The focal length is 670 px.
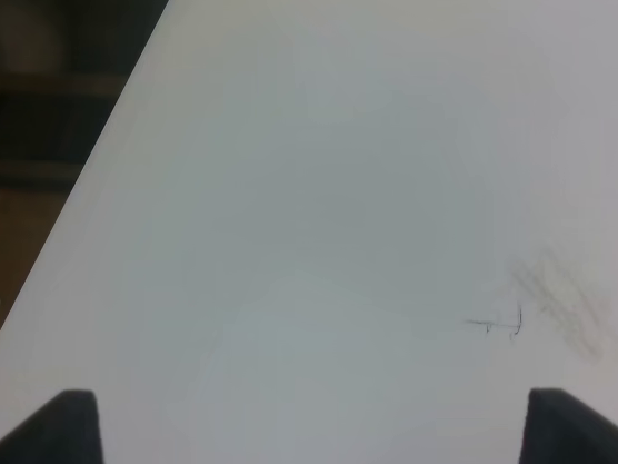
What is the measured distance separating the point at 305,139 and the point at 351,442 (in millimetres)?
223

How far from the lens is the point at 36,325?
0.412 meters

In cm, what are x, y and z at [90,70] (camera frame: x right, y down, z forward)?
(-58.2, -42.9, 181.3)

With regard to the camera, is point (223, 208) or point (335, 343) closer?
point (335, 343)

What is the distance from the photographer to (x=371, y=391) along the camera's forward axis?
1.220ft

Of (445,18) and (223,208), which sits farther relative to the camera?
(445,18)

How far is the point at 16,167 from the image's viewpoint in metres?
1.642

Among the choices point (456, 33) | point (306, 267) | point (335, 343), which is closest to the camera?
point (335, 343)

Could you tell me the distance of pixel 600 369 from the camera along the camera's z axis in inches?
14.60

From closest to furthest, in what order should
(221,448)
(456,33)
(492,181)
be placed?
(221,448)
(492,181)
(456,33)

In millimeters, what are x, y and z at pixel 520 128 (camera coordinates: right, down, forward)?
(149, -73, 480)

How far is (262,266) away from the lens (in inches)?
16.75

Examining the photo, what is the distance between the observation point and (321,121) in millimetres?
498

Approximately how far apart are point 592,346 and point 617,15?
30.0 centimetres

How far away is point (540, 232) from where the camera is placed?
0.427 meters

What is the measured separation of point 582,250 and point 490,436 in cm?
13.6

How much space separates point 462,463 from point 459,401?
3.3 cm

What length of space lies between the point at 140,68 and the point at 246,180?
0.154m

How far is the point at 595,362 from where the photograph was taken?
37.4 centimetres

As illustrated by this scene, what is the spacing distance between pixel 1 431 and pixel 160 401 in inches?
3.51

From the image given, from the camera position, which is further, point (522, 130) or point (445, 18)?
point (445, 18)

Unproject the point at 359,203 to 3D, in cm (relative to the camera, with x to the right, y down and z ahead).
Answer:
(3.4, -1.9, 45.1)

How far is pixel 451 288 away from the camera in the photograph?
0.407 metres
